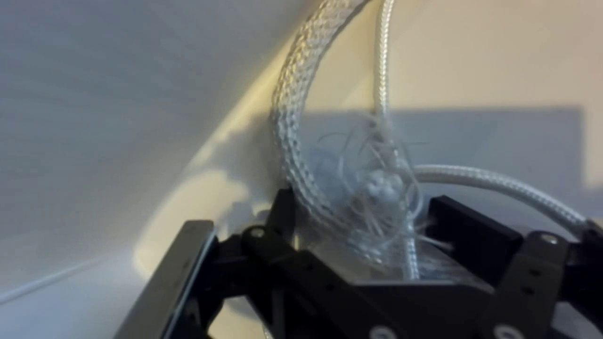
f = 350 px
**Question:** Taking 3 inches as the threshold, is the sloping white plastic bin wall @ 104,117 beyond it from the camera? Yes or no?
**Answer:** yes

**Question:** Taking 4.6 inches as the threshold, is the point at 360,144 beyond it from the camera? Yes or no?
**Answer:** yes

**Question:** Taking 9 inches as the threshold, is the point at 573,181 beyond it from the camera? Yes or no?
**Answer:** no

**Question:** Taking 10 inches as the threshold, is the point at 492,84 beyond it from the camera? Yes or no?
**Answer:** no

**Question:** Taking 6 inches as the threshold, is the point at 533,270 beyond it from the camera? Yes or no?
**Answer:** no

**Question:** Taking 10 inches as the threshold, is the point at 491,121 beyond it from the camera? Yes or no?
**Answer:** no

